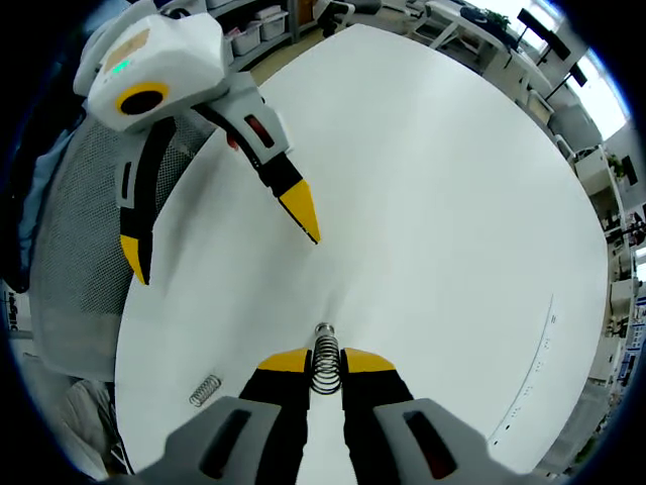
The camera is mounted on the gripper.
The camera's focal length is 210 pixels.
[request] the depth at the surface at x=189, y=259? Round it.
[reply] It's 20 centimeters away.
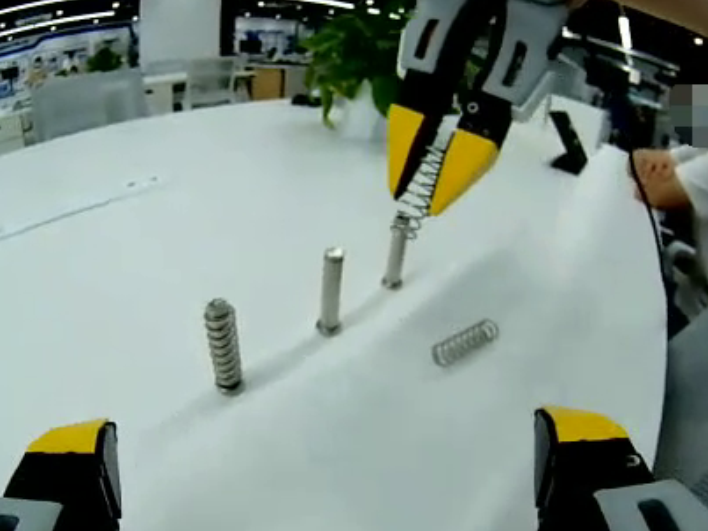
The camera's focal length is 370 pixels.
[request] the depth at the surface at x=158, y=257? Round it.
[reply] It's 30 centimeters away.
